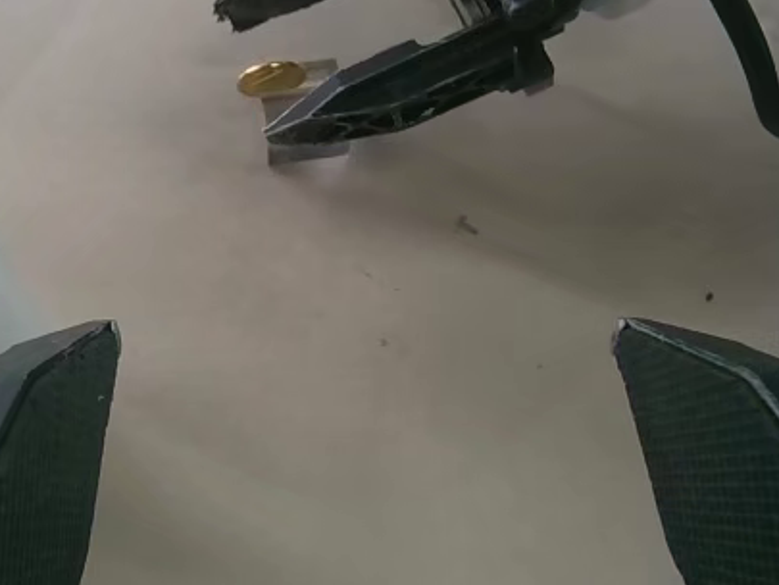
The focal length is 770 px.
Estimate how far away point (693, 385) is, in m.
0.083
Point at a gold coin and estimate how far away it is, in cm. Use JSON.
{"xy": [262, 79], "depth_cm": 26.0}
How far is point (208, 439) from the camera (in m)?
0.207
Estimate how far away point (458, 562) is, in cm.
19.0
